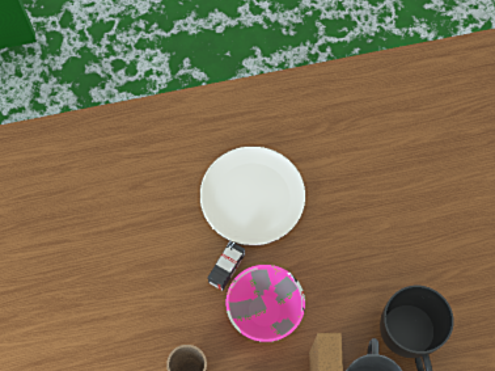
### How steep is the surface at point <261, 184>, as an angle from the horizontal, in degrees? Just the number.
0

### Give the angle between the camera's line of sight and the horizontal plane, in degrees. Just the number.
68

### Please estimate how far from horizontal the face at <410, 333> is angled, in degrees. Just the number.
0

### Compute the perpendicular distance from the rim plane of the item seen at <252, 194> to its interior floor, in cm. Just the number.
1.4

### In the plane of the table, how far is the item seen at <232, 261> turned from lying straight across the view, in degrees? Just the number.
60

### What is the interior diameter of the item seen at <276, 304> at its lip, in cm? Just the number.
10.7

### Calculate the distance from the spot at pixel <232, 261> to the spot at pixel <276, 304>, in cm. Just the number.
9.3

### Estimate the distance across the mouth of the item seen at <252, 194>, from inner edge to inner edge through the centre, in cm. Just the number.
15.9

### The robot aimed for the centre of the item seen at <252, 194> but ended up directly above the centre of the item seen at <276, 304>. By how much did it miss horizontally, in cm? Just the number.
18.2

